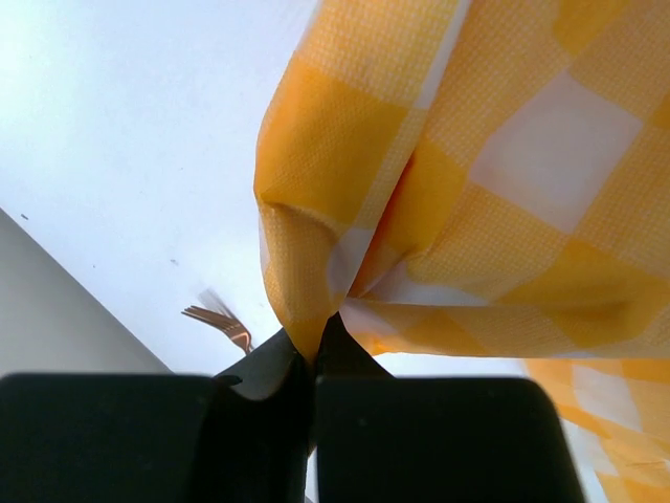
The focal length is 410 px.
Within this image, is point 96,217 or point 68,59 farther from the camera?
point 96,217

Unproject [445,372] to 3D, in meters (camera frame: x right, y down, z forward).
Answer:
(0.074, 0.078, 0.275)

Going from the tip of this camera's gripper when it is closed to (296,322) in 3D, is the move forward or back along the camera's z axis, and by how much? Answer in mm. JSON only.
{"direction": "back", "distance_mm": 34}

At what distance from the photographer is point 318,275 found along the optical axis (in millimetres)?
115

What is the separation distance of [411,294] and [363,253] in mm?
27

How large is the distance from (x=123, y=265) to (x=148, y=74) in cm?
19.2

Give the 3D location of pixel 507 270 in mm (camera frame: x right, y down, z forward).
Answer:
(59, 5, 141)

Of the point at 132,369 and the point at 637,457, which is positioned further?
the point at 132,369

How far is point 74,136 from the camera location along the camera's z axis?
30.1cm

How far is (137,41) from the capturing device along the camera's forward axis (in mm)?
234

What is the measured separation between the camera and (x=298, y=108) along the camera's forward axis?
0.11 meters

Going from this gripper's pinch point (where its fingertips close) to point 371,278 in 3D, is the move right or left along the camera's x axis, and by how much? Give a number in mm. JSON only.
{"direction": "right", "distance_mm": 19}

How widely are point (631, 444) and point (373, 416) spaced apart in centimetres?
26.1

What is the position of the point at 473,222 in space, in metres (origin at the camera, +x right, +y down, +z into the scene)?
(0.047, -0.011, 0.138)

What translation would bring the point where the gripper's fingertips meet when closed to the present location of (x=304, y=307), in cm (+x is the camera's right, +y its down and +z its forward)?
(-0.2, -0.3, -3.8)

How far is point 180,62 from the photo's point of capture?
0.23m

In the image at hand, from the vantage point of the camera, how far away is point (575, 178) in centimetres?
14.6

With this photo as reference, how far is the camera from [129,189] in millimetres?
309

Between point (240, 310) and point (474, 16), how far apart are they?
271 mm

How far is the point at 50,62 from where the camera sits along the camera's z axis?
0.27 meters

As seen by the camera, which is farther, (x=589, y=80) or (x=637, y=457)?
(x=637, y=457)

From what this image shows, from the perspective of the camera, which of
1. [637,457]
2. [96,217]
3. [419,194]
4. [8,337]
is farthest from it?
[8,337]

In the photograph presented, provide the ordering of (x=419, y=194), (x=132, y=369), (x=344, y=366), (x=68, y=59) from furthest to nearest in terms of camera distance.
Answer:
(x=132, y=369), (x=68, y=59), (x=419, y=194), (x=344, y=366)

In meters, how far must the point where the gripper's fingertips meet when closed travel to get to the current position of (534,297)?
0.08

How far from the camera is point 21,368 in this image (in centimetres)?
41.4

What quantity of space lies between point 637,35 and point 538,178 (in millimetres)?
52

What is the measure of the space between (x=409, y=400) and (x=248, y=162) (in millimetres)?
234
